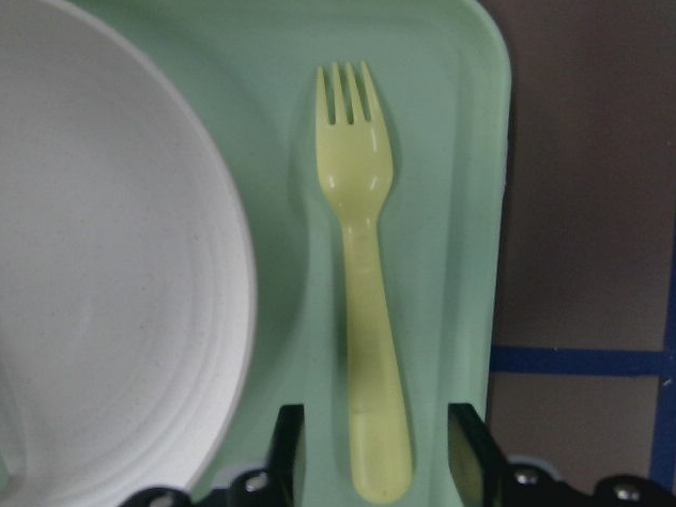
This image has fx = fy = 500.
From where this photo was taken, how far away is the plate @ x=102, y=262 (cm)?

roughly 18.3 centimeters

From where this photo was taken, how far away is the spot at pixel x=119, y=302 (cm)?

roughly 18.4 centimeters

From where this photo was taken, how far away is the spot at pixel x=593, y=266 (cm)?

roughly 18.6 centimeters

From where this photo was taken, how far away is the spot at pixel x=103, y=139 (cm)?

roughly 17.7 centimeters

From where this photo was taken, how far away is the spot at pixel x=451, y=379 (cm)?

roughly 18.7 centimeters

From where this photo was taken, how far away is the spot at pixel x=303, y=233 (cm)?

roughly 18.5 centimeters

